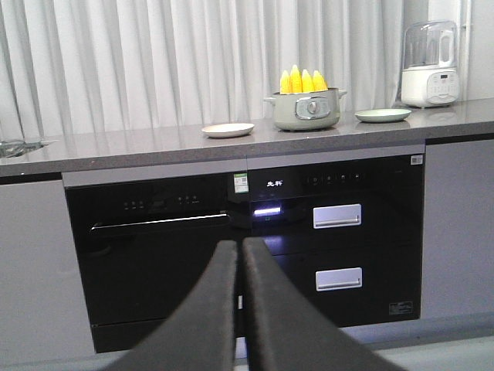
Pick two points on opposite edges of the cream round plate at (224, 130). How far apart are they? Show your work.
Physical size ≈ 19.6 cm
Endpoints: (201, 130), (252, 130)
Size in pixels = 252 - 201 = 51 px
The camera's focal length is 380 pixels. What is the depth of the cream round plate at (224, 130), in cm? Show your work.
Distance = focal length * physical size / size in pixels = 380 * 19.6 / 51 = 146.0 cm
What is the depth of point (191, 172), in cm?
123.2
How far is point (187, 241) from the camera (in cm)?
127.9
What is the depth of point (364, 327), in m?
1.405
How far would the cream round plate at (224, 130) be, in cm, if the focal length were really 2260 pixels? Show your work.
Distance = focal length * physical size / size in pixels = 2260 * 19.6 / 51 = 868.5 cm
